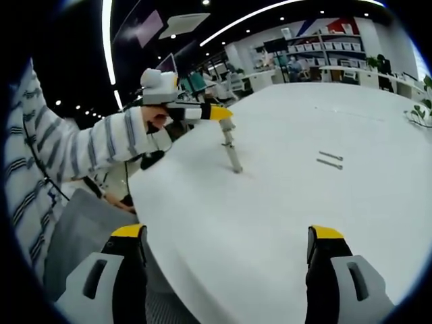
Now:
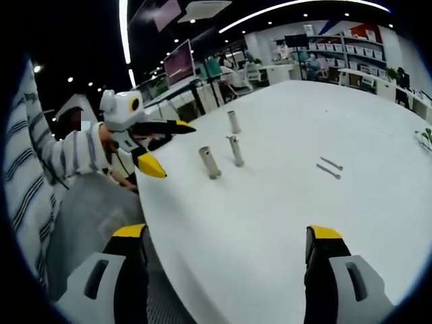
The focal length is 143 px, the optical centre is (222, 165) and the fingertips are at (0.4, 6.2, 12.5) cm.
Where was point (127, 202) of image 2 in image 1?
[124, 220]
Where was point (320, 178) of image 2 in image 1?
[320, 172]
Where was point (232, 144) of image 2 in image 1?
[228, 150]
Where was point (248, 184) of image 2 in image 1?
[249, 188]
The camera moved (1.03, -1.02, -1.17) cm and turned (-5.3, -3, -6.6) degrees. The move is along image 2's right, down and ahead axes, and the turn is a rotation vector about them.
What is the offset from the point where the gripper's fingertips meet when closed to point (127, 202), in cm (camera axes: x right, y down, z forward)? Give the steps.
In image 1: (124, 220)
Lens distortion: too large to triangulate
Depth by eye ≈ 26.8 cm
Right of the camera ≈ -21.7 cm
Down from the camera ≈ 8.6 cm
Offset = (right, down, depth) − fingertips = (-21.7, 8.6, 26.8) − (0.4, 6.2, 12.5) = (-22.1, 2.4, 14.3) cm
Would the fingertips close on that exact spot? no
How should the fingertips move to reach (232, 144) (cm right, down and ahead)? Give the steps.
In image 1: (228, 150)
Lens distortion: small
Corrected for the turn = (228, 150) rotated by (5.3, 3, 6.6) degrees = (238, 138)
Disparity in x = 238 − 232 = 6 px, too small to triangulate
Depth by eye ≈ 25.4 cm
Right of the camera = (x − centre x) × depth ÷ focal length = (232 − 222) × 25.4 ÷ 143 = 1.8 cm
Down from the camera = (y − centre y) × depth ÷ focal length = (144 − 165) × 25.4 ÷ 143 = -3.7 cm
Offset = (right, down, depth) − fingertips = (1.8, -3.7, 25.4) − (0.4, 6.2, 12.5) = (1.4, -9.9, 12.9) cm
Would the fingertips close on that exact spot? no
